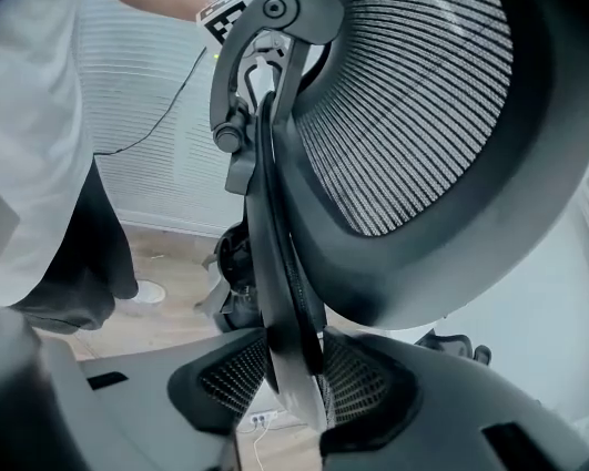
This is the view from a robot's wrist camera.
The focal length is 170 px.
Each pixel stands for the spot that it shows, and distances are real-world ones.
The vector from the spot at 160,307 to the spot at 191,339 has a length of 265mm.
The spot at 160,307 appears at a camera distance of 787mm.
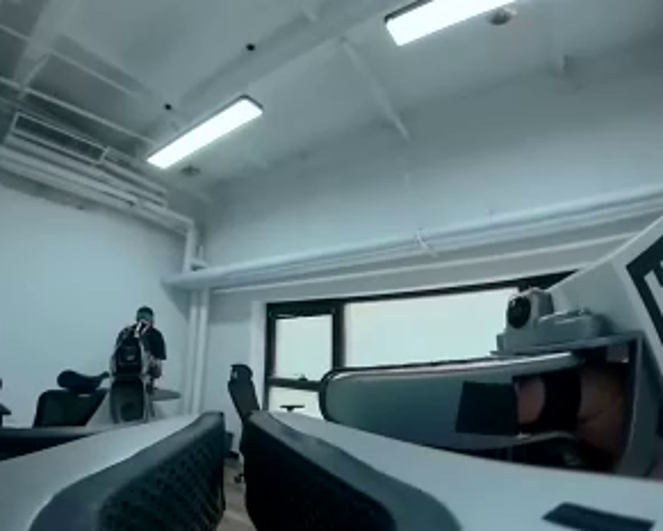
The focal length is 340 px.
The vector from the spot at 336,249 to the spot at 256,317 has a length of 1429mm.
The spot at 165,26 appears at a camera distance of 2081mm.
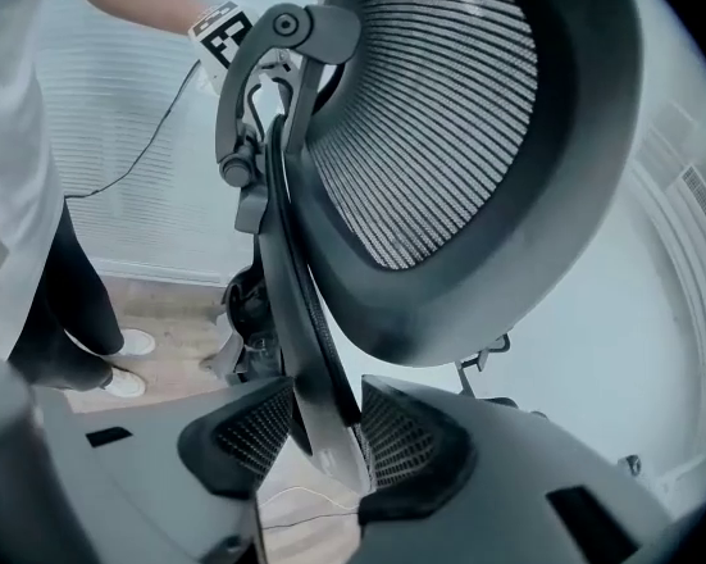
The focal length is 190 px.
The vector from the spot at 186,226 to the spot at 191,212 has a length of 83mm.
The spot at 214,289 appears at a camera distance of 1009mm.
